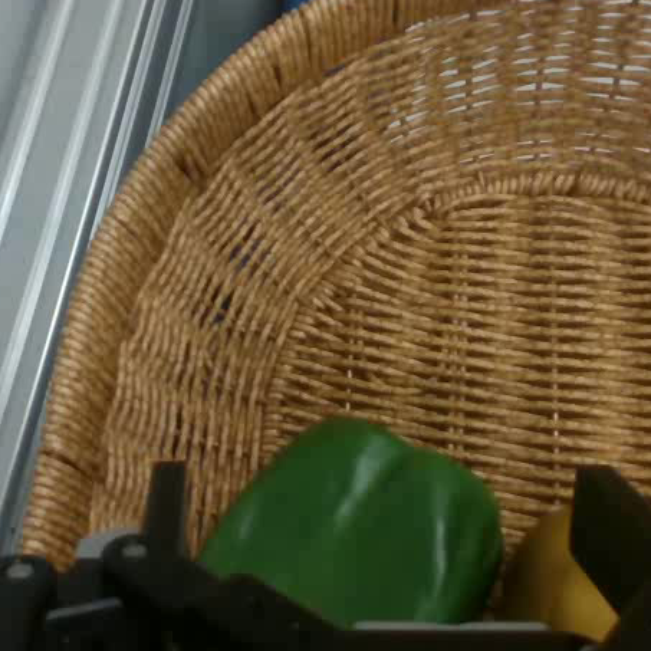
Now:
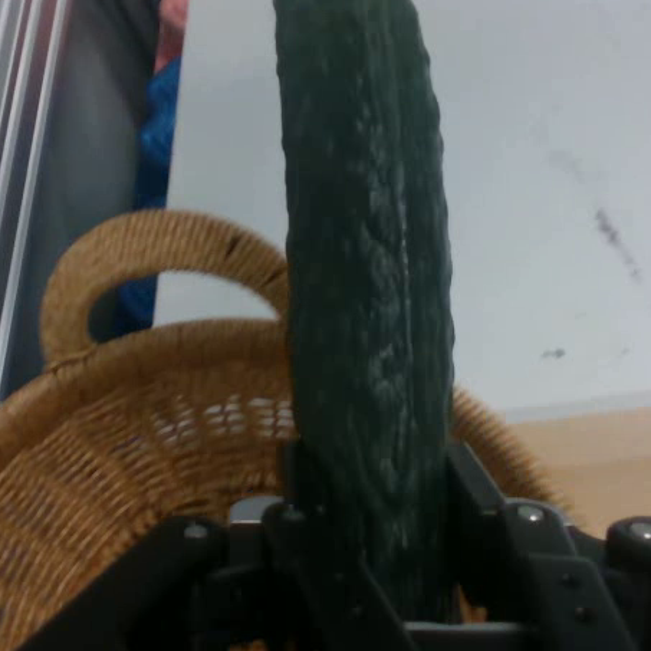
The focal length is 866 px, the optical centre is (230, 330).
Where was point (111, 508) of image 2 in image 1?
[370, 201]
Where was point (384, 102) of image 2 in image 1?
out of view
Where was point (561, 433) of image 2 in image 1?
out of view
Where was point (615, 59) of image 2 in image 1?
out of view
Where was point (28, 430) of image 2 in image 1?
[310, 62]
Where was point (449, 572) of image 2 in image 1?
out of view
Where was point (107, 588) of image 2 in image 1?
on the gripper
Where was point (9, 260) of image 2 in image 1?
out of view
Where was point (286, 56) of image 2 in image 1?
out of view
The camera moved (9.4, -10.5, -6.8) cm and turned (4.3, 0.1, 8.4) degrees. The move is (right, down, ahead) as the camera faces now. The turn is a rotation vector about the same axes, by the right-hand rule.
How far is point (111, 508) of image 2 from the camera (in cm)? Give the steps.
Match in image 1: (370, 201)
Lens distortion: small
Without the rotation = (370, 201) rotated by (-4.3, -0.1, -8.4) degrees = (352, 248)
Shift in y = 248 - 508 = -260 px
Pixels from centre = 248 - 330 = -82 px
Depth = (focal length * move down - pixels from centre * move ahead) / shift = (866 * (-10.5) - (-82) * (-6.8)) / (-260) = (-9093 - 557.6) / (-260) = -9650.6 / (-260) = 37.1 cm
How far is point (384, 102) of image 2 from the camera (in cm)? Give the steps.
Match in image 1: out of view, so can't triangulate
Estimated depth ≈ 15.4 cm
